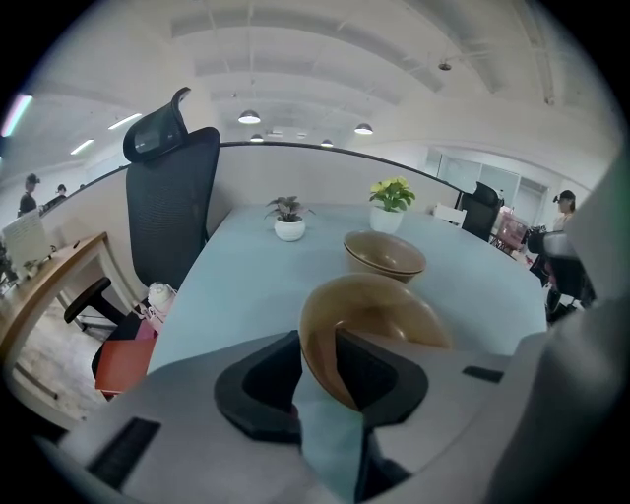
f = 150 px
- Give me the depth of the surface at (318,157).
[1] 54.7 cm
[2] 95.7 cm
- [1]
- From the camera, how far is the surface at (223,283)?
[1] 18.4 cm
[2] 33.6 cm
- [1]
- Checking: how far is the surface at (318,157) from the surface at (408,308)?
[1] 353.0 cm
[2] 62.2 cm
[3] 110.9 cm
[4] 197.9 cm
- [2]
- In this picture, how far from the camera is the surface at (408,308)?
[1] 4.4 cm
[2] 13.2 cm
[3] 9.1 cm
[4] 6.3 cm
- [2]
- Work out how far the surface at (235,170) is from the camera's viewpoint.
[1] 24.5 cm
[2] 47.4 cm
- [2]
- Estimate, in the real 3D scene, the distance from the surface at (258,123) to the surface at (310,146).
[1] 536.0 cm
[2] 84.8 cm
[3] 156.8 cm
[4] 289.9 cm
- [1]
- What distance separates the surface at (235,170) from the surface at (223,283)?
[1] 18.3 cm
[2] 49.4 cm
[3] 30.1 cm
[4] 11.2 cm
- [2]
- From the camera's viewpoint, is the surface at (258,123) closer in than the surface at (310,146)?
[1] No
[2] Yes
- [1]
